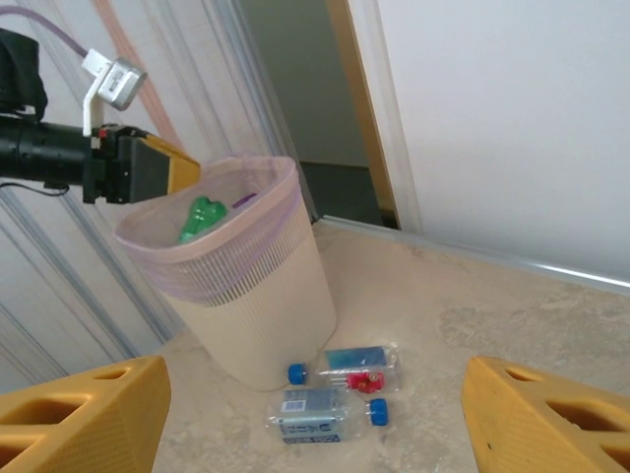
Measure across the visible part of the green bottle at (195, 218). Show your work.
Real size ~ 8.0 cm
Endpoints: (182, 228), (219, 201)
Apparent size = sqrt((219 - 182)**2 + (228 - 201)**2) = 46 px
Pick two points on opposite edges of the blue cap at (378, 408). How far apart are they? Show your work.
Real size ~ 3.2 cm
Endpoints: (377, 398), (380, 425)
Apparent size = sqrt((380 - 377)**2 + (425 - 398)**2) = 27 px
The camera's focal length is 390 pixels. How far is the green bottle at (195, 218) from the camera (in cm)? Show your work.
Depth = focal length * real size / apparent size = 390 * 8.0 / 46 = 67.8 cm
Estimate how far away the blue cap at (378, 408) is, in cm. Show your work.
Depth = focal length * real size / apparent size = 390 * 3.2 / 27 = 46.2 cm
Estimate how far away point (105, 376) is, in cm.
8.0
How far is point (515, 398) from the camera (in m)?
0.071
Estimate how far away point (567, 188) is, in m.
0.628
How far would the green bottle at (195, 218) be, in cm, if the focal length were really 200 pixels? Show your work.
Depth = focal length * real size / apparent size = 200 * 8.0 / 46 = 34.8 cm
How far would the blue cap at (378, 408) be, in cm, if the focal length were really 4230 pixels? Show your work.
Depth = focal length * real size / apparent size = 4230 * 3.2 / 27 = 501.3 cm
